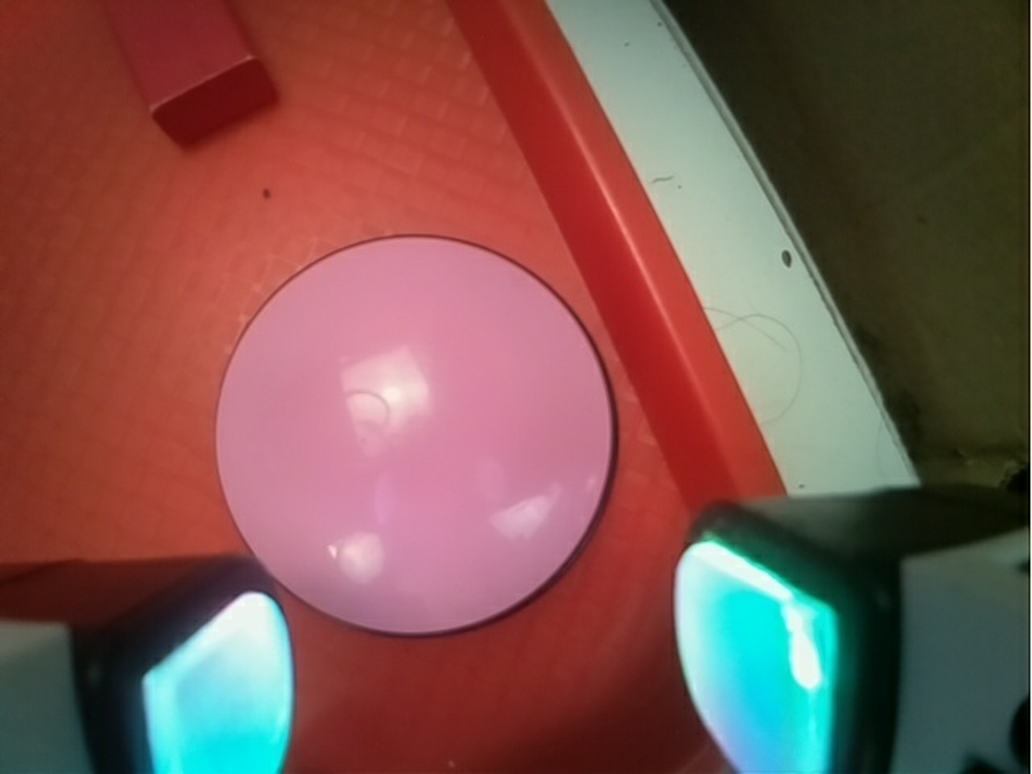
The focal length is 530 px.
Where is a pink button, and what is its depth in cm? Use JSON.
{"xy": [416, 447], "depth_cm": 9.1}
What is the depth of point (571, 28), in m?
0.147
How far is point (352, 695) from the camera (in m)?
0.119
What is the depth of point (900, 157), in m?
0.120
